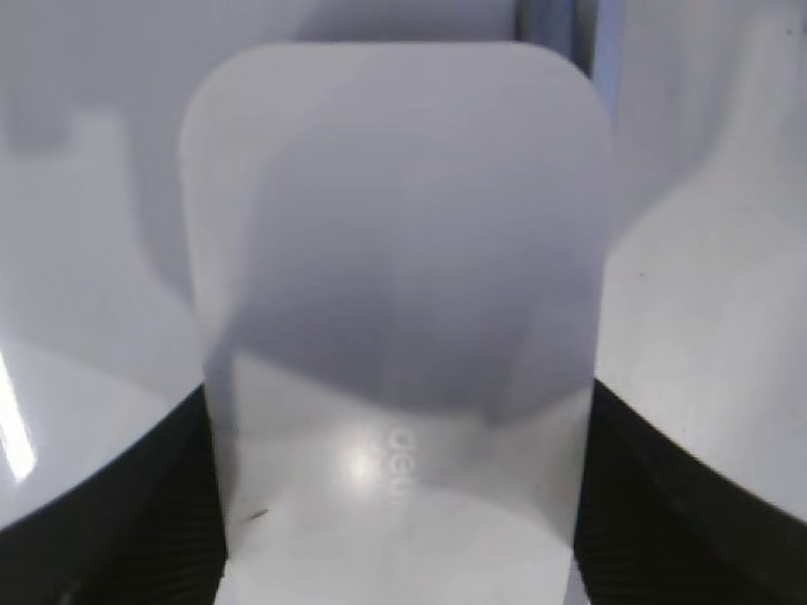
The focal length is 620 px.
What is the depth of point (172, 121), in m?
0.111
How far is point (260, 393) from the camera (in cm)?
9.5
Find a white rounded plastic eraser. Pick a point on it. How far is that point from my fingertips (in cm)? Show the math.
Where the fingertips would meet: at (400, 409), depth ≈ 12.1 cm
White rounded plastic eraser: at (397, 304), depth ≈ 9.1 cm
Ahead = object depth - fingertip depth = 9.1 - 12.1 = -3.0 cm
Right of the fingertips ≈ 0.0 cm
Down from the fingertips ≈ -2.2 cm
Distance = √(ahead² + right² + down²) = √((-3.0)² + 0.0² + (-2.2)²) = 3.7 cm
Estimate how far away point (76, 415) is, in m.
0.134
